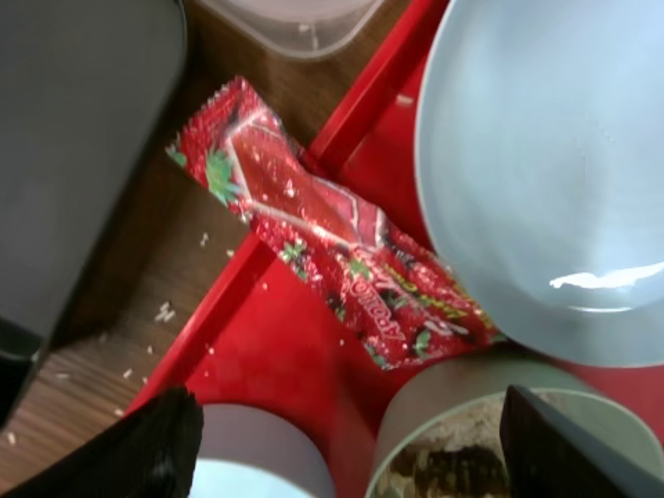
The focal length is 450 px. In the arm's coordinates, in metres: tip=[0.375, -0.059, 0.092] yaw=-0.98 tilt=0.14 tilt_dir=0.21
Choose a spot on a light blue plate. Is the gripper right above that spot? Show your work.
Light blue plate: at (599, 154)
Going straight down, the gripper lands at: (338, 276)
Error right in the picture: about 0.101 m
Error up in the picture: about 0.043 m
Picture right, in the arm's axes = (cos(yaw), sin(yaw)) = (cos(-0.98), sin(-0.98)) = (0.557, -0.830)
Picture up, in the arm's axes = (-sin(yaw), cos(yaw)) = (0.830, 0.557)
Move = error right * picture right + error up * picture up = 0.101 * (0.557, -0.830) + 0.043 * (0.830, 0.557) = (0.092, -0.060) m
Target = tip + move = (0.375, -0.059) + (0.092, -0.060) = (0.467, -0.119) m
Distance to move = sqrt(0.092^2 + (-0.060)^2) = 0.110 m
Lined up (within 0.02 m)? 0.110 >= 0.02, so no
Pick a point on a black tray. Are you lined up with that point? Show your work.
Black tray: at (33, 139)
Going straight down, the gripper lands at: (338, 276)
Error right in the picture: about -0.111 m
Error up in the picture: about 0.047 m
Picture right, in the arm's axes = (cos(yaw), sin(yaw)) = (cos(-0.98), sin(-0.98)) = (0.557, -0.830)
Picture up, in the arm's axes = (-sin(yaw), cos(yaw)) = (0.830, 0.557)
Move = error right * picture right + error up * picture up = -0.111 * (0.557, -0.830) + 0.047 * (0.830, 0.557) = (-0.023, 0.118) m
Target = tip + move = (0.375, -0.059) + (-0.023, 0.118) = (0.352, 0.059) m
Distance to move = sqrt((-0.023)^2 + 0.118^2) = 0.120 m
Lined up (within 0.02 m)? 0.120 >= 0.02, so no
